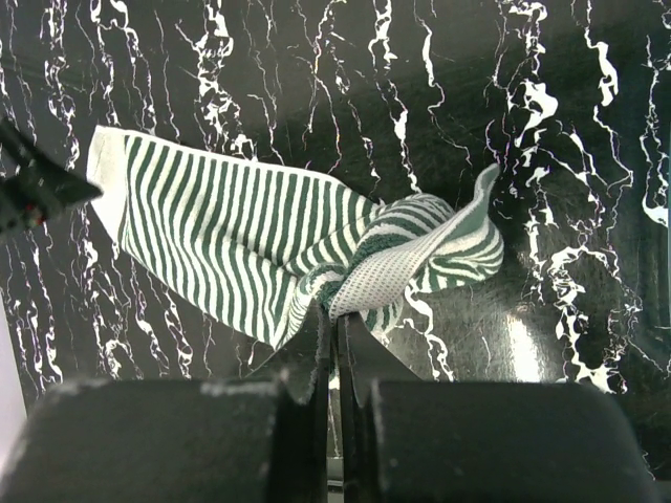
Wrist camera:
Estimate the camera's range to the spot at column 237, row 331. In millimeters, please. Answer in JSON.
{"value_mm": 513}

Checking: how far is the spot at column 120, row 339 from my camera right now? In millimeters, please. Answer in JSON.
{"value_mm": 594}

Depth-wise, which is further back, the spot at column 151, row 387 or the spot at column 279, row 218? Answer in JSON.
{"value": "spot at column 279, row 218"}

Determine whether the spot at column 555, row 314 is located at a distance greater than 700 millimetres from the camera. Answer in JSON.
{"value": false}

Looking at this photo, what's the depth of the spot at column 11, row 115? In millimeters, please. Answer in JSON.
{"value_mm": 629}

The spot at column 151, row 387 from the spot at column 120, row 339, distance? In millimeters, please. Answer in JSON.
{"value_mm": 646}

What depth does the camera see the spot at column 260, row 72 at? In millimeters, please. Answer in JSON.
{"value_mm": 459}

